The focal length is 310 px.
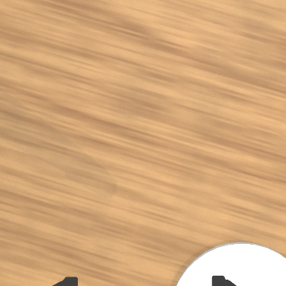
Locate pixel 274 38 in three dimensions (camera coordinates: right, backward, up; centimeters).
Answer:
(9.4, -21.6, 7.5)

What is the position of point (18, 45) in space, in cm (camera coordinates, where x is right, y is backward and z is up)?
(-9.0, -24.0, 7.0)

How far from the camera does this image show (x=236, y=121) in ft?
0.715

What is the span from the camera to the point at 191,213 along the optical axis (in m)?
0.221

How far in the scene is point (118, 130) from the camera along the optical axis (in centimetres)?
22.9

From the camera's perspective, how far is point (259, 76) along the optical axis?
21.7 centimetres

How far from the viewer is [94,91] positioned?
232mm

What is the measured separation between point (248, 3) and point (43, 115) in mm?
168

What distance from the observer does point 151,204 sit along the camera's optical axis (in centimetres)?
22.5

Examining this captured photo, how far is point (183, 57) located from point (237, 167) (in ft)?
0.290

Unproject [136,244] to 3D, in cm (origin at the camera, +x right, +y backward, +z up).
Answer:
(-0.4, -22.5, -7.2)

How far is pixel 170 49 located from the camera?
0.225 metres

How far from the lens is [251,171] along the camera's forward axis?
216 mm

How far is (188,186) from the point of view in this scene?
0.222 metres
